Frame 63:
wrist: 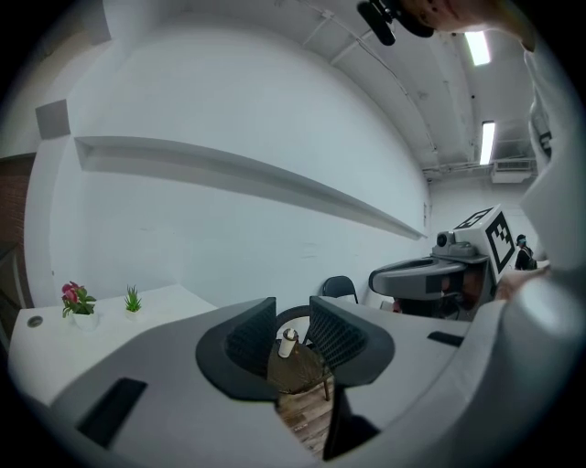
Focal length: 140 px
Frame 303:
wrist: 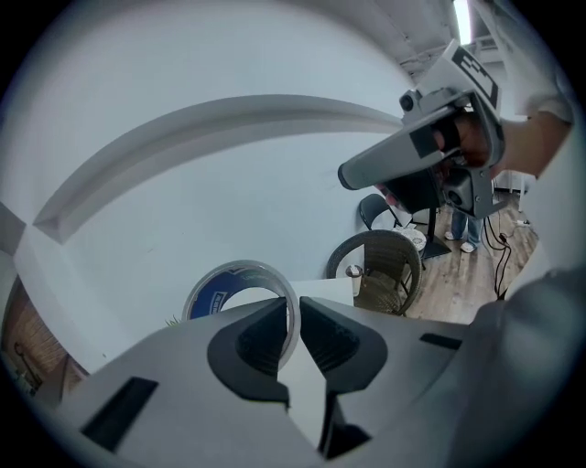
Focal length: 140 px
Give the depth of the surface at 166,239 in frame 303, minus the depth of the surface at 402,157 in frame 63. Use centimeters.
-122.8 cm
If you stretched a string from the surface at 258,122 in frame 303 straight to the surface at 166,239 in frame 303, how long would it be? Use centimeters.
69.3 cm
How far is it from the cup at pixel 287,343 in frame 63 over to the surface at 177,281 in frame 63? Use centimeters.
69.2 cm
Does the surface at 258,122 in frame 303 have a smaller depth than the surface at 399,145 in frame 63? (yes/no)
yes
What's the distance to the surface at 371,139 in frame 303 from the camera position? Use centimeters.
101.0 cm
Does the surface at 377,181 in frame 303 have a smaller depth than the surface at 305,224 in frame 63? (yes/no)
yes
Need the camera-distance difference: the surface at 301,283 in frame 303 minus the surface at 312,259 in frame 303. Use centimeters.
-42.0 cm
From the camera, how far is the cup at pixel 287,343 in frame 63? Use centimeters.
63.9 cm
